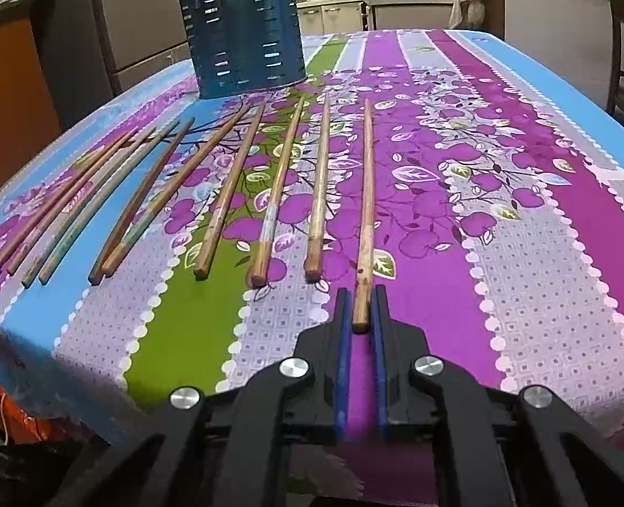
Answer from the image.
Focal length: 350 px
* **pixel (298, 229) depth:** 178 millimetres
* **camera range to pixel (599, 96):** 1220 millimetres
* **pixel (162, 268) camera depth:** 174 millimetres
